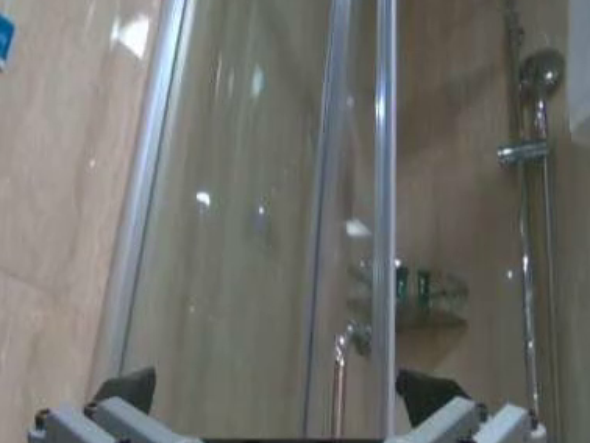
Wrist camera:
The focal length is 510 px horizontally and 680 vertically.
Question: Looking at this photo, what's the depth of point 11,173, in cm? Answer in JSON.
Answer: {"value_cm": 68.9}

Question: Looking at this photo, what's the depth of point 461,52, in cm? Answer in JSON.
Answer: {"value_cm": 157.4}

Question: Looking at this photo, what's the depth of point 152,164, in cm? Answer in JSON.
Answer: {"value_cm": 85.2}

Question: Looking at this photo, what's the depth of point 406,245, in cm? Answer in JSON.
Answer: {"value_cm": 151.6}

